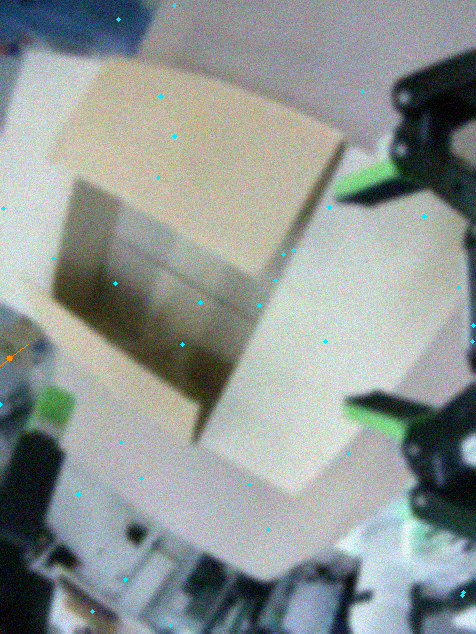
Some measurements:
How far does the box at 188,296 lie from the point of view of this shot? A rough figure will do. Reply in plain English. Approximately 44 cm.
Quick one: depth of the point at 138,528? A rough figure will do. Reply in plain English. Close to 229 cm.
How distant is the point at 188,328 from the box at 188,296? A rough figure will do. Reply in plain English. About 4 cm, straight-line.
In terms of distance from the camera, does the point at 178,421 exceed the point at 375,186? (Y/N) Y
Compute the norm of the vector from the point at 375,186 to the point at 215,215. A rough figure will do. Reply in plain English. Just about 16 cm.
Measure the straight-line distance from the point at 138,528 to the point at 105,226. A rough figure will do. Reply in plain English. Estimated: 261 cm.
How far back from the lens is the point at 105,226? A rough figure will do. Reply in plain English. About 43 cm.
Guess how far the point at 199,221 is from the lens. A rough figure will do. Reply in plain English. The camera is 26 cm from the point at 199,221.
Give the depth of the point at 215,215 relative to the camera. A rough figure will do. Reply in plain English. It's roughly 25 cm from the lens.
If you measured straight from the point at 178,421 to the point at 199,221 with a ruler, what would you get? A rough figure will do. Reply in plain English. Looks like 20 cm.
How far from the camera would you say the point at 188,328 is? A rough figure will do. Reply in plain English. The point at 188,328 sits about 46 cm away.
